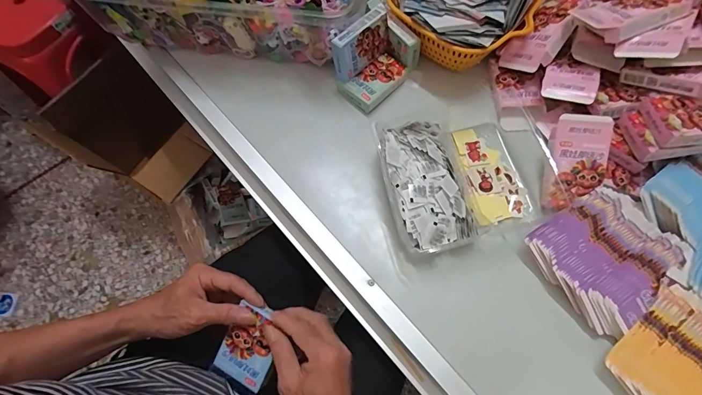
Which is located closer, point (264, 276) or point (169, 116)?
point (264, 276)

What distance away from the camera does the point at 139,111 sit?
1.040 metres

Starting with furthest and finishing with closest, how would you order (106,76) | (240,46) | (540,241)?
1. (106,76)
2. (240,46)
3. (540,241)

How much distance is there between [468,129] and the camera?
554 millimetres

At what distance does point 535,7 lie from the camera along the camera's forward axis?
533mm

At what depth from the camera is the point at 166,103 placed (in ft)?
3.403

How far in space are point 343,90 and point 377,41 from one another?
0.283 feet

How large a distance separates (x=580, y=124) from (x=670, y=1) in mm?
180

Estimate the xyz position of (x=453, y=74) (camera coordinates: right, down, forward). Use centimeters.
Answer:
(16.2, -19.5, 59.3)

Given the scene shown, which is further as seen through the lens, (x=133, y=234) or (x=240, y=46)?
(x=133, y=234)

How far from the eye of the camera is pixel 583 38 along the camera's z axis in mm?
512

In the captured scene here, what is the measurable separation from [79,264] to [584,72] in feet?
4.521

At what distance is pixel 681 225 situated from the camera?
45.0cm

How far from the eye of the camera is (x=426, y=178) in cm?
46.5

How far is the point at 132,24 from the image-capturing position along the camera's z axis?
1.845 ft

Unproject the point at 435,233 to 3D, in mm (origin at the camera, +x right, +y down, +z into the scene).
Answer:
(102, 43, 450)

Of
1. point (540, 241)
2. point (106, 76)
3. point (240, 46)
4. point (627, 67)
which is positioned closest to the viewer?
point (540, 241)

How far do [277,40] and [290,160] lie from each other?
0.178 meters

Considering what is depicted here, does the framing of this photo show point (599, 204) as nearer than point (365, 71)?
Yes

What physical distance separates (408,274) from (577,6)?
1.433 feet

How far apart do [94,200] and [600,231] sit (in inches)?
54.77

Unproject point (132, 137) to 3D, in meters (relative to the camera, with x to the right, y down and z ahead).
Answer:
(-0.627, -0.173, 1.070)

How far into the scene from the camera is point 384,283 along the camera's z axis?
48.2 cm
